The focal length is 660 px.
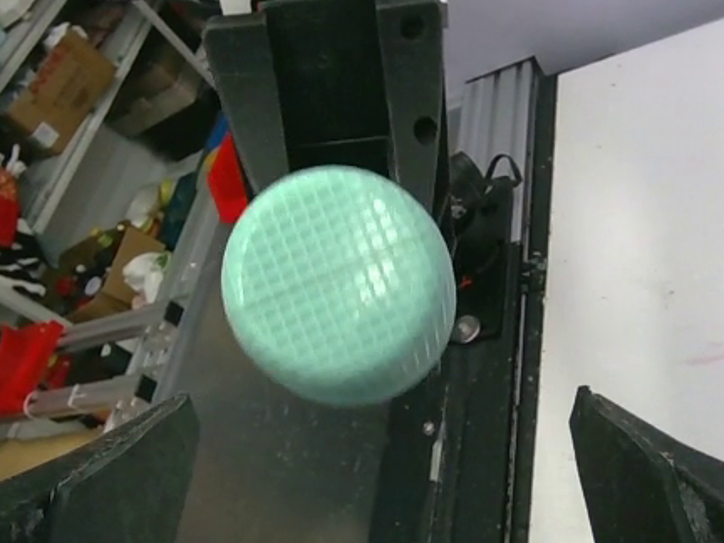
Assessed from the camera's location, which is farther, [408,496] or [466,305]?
[466,305]

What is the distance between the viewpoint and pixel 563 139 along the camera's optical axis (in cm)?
69.8

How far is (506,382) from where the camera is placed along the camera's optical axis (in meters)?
0.568

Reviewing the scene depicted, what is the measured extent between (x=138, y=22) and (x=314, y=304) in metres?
2.930

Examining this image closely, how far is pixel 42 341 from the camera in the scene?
3.696ft

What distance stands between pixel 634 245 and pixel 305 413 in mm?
367

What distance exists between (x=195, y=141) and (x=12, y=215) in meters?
0.951

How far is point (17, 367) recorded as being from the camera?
1088 mm

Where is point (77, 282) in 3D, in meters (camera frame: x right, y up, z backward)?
(-0.965, -0.041, -2.319)

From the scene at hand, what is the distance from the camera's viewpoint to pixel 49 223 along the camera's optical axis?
8.466ft

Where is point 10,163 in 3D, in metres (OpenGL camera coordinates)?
(-1.176, 0.359, -2.322)

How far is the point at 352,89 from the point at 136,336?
2.786ft

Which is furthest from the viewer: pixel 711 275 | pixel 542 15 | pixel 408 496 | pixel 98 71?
pixel 98 71

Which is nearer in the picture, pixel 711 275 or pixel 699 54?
pixel 711 275

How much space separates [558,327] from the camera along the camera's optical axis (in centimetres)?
56.8

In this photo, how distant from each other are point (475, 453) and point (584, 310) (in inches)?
6.15

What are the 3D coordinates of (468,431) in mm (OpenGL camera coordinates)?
(93, -140, -562)

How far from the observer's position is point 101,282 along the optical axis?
2.214 meters

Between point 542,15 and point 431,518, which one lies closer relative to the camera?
point 431,518

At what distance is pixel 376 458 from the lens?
1.976 ft

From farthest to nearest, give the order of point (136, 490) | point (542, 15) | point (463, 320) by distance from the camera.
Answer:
point (542, 15) > point (463, 320) > point (136, 490)

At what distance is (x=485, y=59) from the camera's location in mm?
829

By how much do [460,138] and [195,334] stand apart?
0.434 metres
